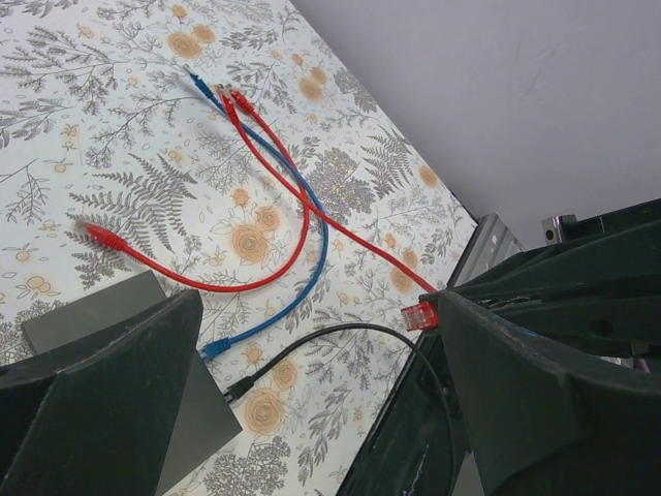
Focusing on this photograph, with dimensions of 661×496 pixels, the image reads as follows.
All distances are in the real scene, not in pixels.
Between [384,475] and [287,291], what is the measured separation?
0.220m

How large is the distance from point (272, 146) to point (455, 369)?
0.429 metres

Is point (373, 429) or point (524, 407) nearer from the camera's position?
point (524, 407)

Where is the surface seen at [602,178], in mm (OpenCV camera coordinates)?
(425, -111, 607)

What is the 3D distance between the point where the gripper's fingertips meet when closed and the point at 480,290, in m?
0.097

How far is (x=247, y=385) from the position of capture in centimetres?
36.9

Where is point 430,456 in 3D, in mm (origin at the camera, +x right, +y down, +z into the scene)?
(124, 236, 464)

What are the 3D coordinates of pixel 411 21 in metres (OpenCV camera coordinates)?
(0.136, -0.352, 0.613)

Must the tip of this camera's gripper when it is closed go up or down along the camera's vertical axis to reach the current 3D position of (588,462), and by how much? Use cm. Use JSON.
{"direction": "down", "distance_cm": 1.7}

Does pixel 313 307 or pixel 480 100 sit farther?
pixel 480 100

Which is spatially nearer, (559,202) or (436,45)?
(436,45)

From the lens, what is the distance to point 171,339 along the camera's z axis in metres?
0.122

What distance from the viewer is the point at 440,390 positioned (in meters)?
0.487

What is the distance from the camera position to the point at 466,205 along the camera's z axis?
0.735m

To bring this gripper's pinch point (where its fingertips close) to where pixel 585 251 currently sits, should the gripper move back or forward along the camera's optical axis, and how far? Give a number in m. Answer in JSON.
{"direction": "forward", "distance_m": 0.030}

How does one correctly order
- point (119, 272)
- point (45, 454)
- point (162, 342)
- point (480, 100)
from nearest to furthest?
1. point (45, 454)
2. point (162, 342)
3. point (119, 272)
4. point (480, 100)

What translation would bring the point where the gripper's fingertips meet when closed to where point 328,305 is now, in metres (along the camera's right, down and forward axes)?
(0.009, 0.044, 0.319)

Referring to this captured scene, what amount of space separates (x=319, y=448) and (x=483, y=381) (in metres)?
0.333

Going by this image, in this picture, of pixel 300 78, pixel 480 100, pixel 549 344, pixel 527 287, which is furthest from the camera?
pixel 480 100

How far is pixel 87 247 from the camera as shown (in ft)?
1.147

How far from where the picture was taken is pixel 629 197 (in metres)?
0.602

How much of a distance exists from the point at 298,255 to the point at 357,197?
14.3 centimetres

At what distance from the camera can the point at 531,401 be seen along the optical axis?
0.274 feet

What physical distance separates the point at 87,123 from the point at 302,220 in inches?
9.63

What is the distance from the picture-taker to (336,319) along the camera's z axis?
0.466 meters

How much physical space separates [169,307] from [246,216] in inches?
13.19

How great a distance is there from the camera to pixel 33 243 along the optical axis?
0.328m
